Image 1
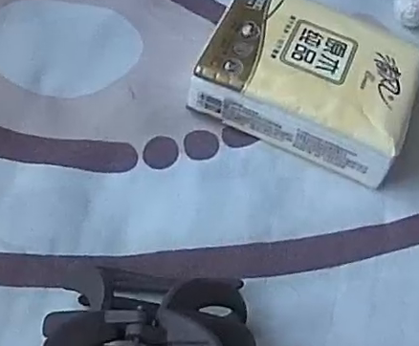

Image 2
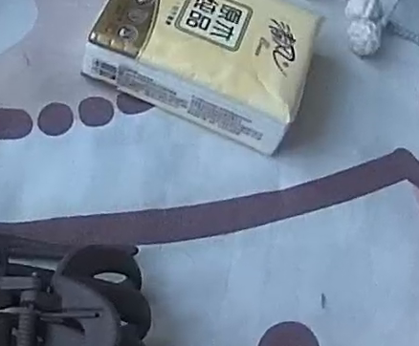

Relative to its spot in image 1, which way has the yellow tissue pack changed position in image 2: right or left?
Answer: left
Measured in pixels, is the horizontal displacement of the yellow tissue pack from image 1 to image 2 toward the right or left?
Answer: left
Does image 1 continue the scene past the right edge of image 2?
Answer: no
